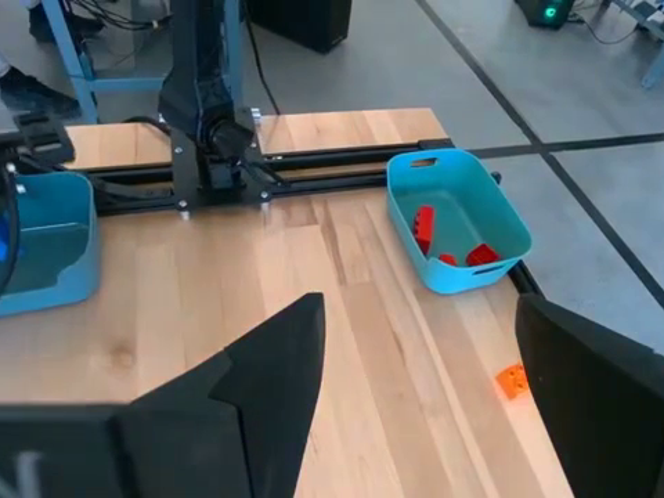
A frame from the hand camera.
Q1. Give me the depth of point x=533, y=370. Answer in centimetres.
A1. 9.3 cm.

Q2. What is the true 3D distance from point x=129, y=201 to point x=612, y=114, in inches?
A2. 110.9 in.

